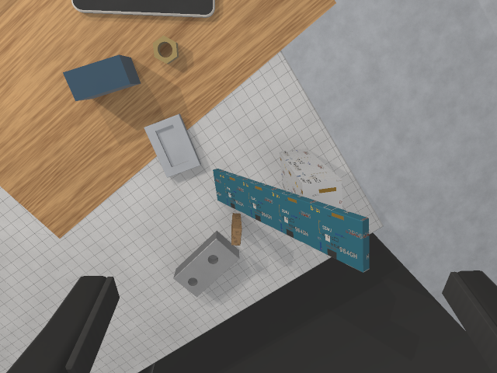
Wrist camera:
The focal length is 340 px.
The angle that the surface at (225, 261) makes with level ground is 0 deg.
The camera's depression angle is 72 deg.
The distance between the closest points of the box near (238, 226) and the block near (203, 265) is 0.7 inches.
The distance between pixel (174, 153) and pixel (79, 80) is 5.1 inches.
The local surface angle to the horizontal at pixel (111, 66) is 0 deg.
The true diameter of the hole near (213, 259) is 0.5 inches.
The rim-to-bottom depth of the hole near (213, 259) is 0.5 inches.
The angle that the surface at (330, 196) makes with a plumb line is 90 deg.
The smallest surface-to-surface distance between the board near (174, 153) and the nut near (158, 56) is 2.3 inches.
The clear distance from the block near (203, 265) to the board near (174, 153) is 3.7 inches.
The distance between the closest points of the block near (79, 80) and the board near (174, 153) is 1.9 inches.
